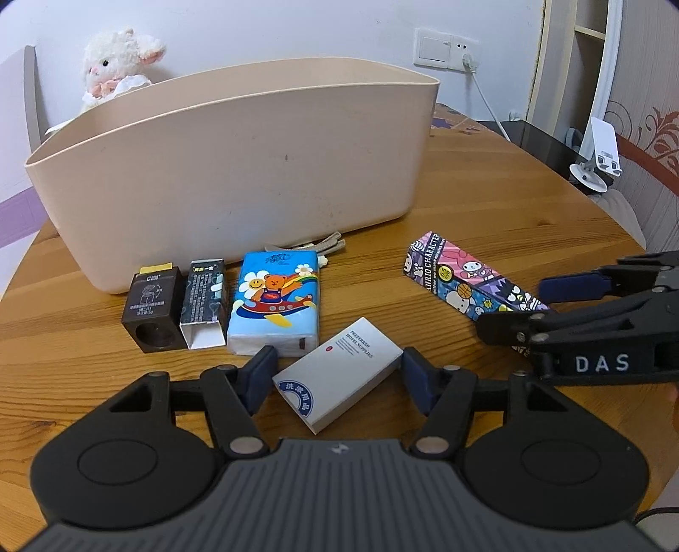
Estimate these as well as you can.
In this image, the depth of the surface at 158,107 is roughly 26 cm.
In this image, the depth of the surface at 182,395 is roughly 9 cm.
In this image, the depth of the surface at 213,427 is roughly 7 cm.
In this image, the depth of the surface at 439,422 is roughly 7 cm.
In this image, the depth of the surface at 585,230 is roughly 28 cm.
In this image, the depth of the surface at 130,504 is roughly 4 cm.
